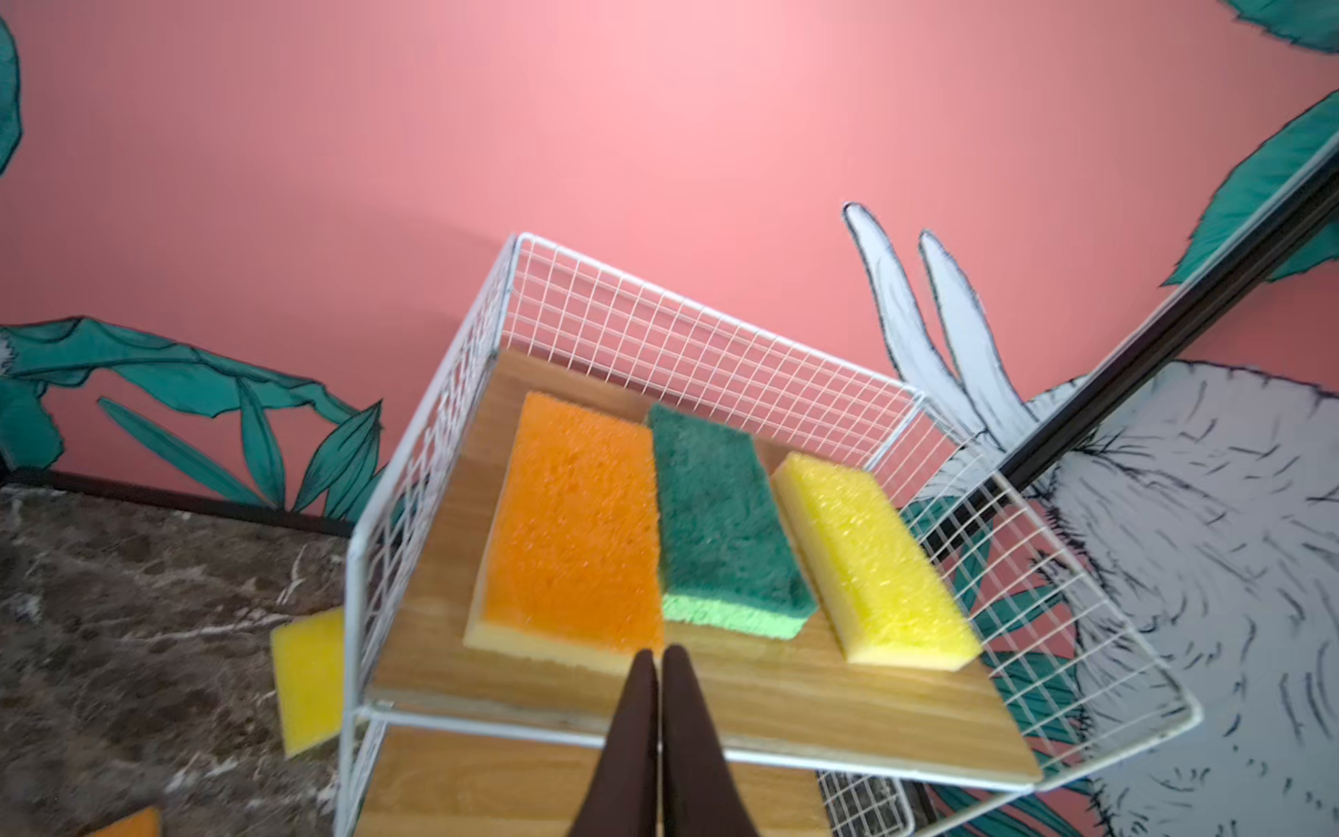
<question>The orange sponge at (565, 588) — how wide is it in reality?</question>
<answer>To fit around the orange sponge at (565, 588), the fingers should spread 6.6 cm.</answer>
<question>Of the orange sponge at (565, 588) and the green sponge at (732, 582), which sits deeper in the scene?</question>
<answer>Of the orange sponge at (565, 588) and the green sponge at (732, 582), the one farther from the camera is the green sponge.</answer>
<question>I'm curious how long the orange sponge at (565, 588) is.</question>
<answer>At full length, the orange sponge at (565, 588) measures close to 11.2 cm.</answer>
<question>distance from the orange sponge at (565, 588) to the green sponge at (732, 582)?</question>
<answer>The estimated distance from the green sponge at (732, 582) to the orange sponge at (565, 588) is 7.2 cm.</answer>
